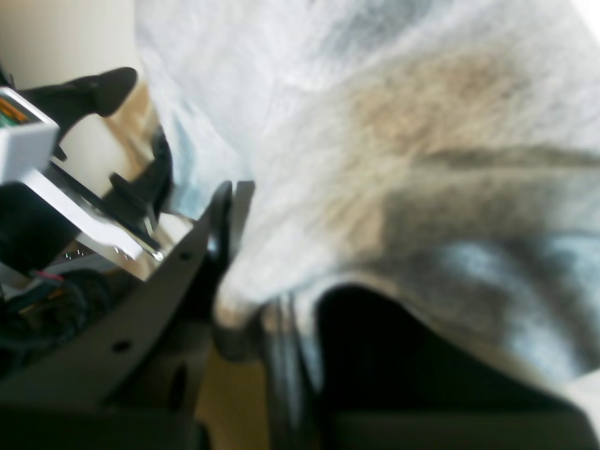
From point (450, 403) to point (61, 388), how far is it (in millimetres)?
55

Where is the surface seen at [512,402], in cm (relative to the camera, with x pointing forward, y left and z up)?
(5.0, -2.9, -2.4)

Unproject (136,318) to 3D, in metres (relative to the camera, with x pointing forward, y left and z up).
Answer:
(0.061, 0.030, -0.017)

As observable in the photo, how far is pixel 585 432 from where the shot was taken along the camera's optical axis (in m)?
0.043

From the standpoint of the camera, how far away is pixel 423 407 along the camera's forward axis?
5.0 cm

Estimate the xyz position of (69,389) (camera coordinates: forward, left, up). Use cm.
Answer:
(4.5, 3.3, -2.3)

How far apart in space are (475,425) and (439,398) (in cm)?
1.0

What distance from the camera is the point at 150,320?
6.0 cm

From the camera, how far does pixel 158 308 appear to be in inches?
2.49

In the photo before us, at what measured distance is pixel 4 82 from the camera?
0.538 meters

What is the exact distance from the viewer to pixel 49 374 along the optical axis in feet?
0.156

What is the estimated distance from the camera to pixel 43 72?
415mm

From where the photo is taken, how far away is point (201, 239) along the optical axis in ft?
0.287

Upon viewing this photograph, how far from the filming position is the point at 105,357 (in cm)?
5.1
